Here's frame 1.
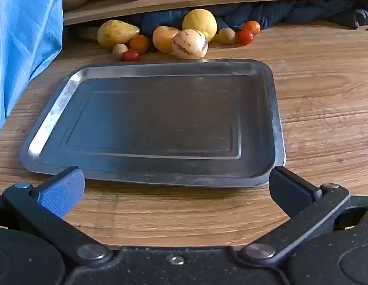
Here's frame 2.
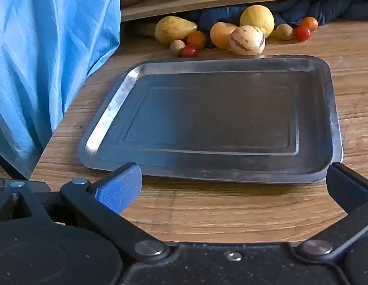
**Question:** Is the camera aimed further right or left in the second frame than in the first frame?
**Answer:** left

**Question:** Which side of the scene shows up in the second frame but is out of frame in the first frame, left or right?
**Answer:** left

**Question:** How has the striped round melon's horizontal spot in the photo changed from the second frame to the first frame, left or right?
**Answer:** left

